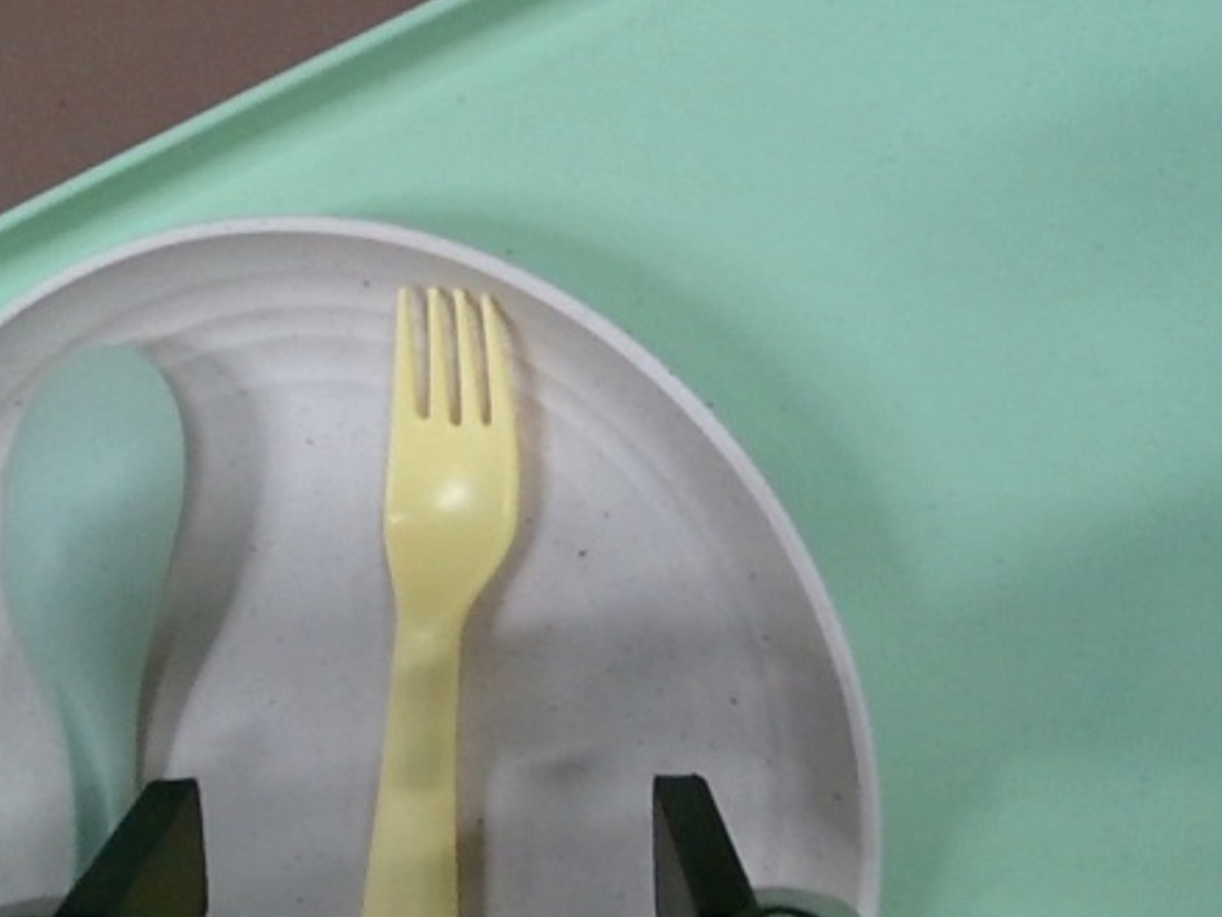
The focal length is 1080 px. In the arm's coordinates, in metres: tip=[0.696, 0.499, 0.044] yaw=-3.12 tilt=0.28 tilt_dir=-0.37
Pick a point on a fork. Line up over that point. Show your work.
Fork: at (437, 618)
Spot straight below the gripper: (487, 748)
Error right in the picture ~ -0.006 m
Error up in the picture ~ 0.026 m
Picture right, in the arm's axes = (cos(yaw), sin(yaw)) = (cos(-3.12), sin(-3.12)) = (-1.000, -0.022)
Picture up, in the arm's axes = (-sin(yaw), cos(yaw)) = (0.022, -1.000)
Move = error right * picture right + error up * picture up = -0.006 * (-1.000, -0.022) + 0.026 * (0.022, -1.000) = (0.007, -0.026) m
New position = tip + move = (0.696, 0.499) + (0.007, -0.026) = (0.703, 0.473) m
Distance to move = sqrt(0.007**2 + (-0.026)**2) = 0.027 m
Lined up before moving (within 0.02 m)? 0.027 >= 0.02, so no
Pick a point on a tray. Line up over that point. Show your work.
Tray: at (1045, 309)
Spot straight below the gripper: (487, 748)
Error right in the picture ~ 0.096 m
Error up in the picture ~ 0.078 m
Picture right, in the arm's axes = (cos(yaw), sin(yaw)) = (cos(-3.12), sin(-3.12)) = (-1.000, -0.022)
Picture up, in the arm's axes = (-sin(yaw), cos(yaw)) = (0.022, -1.000)
Move = error right * picture right + error up * picture up = 0.096 * (-1.000, -0.022) + 0.078 * (0.022, -1.000) = (-0.094, -0.080) m
New position = tip + move = (0.696, 0.499) + (-0.094, -0.080) = (0.602, 0.419) m
Distance to move = sqrt((-0.094)**2 + (-0.080)**2) = 0.123 m
Lined up before moving (within 0.02 m)? 0.123 >= 0.02, so no
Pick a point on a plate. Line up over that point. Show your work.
Plate: at (656, 676)
Spot straight below the gripper: (487, 748)
Error right in the picture ~ 0.031 m
Error up in the picture ~ 0.015 m
Picture right, in the arm's axes = (cos(yaw), sin(yaw)) = (cos(-3.12), sin(-3.12)) = (-1.000, -0.022)
Picture up, in the arm's axes = (-sin(yaw), cos(yaw)) = (0.022, -1.000)
Move = error right * picture right + error up * picture up = 0.031 * (-1.000, -0.022) + 0.015 * (0.022, -1.000) = (-0.031, -0.016) m
New position = tip + move = (0.696, 0.499) + (-0.031, -0.016) = (0.665, 0.483) m
Distance to move = sqrt((-0.031)**2 + (-0.016)**2) = 0.035 m
Lined up before moving (within 0.02 m)? 0.035 >= 0.02, so no
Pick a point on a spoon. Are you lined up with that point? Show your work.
Spoon: at (101, 534)
Spot straight below the gripper: (487, 748)
Error right in the picture ~ -0.063 m
Error up in the picture ~ 0.041 m
Picture right, in the arm's axes = (cos(yaw), sin(yaw)) = (cos(-3.12), sin(-3.12)) = (-1.000, -0.022)
Picture up, in the arm's axes = (-sin(yaw), cos(yaw)) = (0.022, -1.000)
Move = error right * picture right + error up * picture up = -0.063 * (-1.000, -0.022) + 0.041 * (0.022, -1.000) = (0.064, -0.040) m
New position = tip + move = (0.696, 0.499) + (0.064, -0.040) = (0.760, 0.459) m
Distance to move = sqrt(0.064**2 + (-0.040)**2) = 0.075 m
Lined up (within 0.02 m)? 0.075 >= 0.02, so no
